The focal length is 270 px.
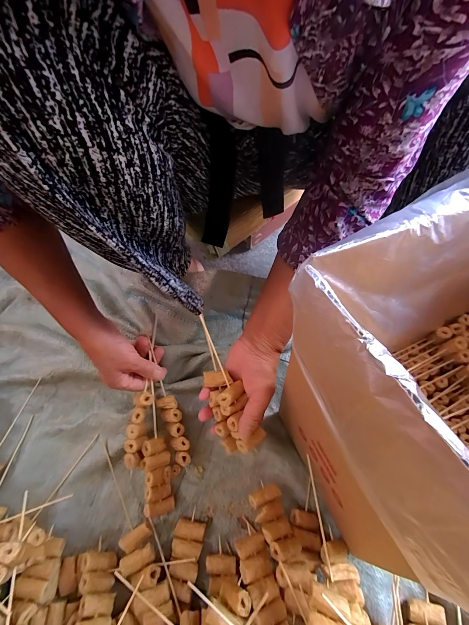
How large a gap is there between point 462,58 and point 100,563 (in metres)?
0.589

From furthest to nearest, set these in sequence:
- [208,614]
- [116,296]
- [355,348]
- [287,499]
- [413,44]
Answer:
[116,296], [287,499], [208,614], [413,44], [355,348]

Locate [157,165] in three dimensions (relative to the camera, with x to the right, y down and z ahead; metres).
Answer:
(-0.060, -0.115, 0.213)

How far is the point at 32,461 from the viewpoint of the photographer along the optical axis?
1.350ft

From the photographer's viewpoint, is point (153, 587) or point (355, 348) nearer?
point (355, 348)

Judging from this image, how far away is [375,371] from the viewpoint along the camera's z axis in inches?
5.30

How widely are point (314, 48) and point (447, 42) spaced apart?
0.261ft

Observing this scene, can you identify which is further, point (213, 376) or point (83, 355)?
point (83, 355)

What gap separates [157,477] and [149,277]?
0.927ft

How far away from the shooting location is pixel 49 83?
144 millimetres

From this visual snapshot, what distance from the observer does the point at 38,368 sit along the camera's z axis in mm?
464

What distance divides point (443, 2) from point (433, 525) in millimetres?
274

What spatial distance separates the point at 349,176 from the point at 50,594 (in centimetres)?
57.6

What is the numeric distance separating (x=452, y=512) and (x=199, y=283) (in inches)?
14.92

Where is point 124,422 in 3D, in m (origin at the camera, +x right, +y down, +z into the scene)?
(-0.164, 0.164, 0.408)

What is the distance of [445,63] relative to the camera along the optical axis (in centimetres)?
17.6

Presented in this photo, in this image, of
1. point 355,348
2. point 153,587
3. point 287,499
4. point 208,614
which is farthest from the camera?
point 287,499

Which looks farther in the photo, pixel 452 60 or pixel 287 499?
pixel 287 499

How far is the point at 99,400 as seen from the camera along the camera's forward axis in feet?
1.485

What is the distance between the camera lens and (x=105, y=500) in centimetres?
38.9

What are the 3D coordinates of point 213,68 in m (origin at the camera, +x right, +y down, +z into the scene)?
(-0.014, -0.167, 0.188)

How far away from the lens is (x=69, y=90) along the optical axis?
15.0 centimetres

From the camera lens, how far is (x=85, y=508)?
0.385m
